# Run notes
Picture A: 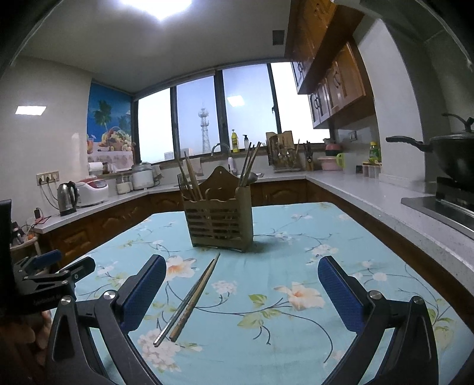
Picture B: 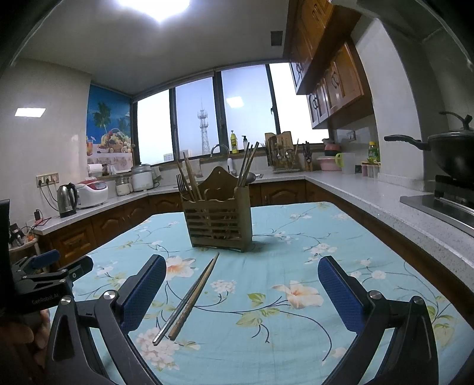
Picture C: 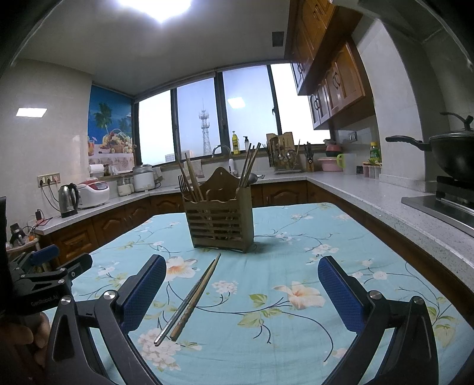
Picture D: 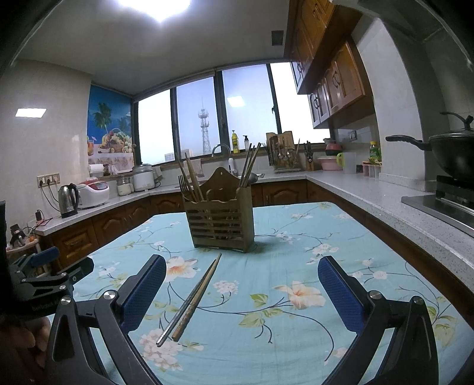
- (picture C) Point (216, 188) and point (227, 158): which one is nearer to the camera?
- point (216, 188)
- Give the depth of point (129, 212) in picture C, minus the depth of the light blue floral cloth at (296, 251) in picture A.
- 97.3 centimetres
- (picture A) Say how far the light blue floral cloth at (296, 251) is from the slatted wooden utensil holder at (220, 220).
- 17.2 centimetres
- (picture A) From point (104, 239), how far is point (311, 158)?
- 189.7 centimetres
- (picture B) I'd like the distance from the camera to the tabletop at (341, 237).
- 36.8 centimetres
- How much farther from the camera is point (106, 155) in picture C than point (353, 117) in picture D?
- 51.1 centimetres
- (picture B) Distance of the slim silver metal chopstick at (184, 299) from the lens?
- 23.9 centimetres
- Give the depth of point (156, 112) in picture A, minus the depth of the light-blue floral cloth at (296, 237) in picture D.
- 172.8 centimetres
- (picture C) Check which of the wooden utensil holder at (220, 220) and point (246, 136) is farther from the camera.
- point (246, 136)
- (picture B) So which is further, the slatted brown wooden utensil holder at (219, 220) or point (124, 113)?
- point (124, 113)
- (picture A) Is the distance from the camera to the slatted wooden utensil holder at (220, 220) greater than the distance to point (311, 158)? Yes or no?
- no
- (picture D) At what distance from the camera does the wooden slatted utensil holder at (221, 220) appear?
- 39.0 centimetres
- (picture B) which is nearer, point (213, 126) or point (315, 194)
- point (315, 194)
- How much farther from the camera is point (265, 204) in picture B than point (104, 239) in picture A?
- 43.4 centimetres
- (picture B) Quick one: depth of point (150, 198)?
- 159.7 centimetres
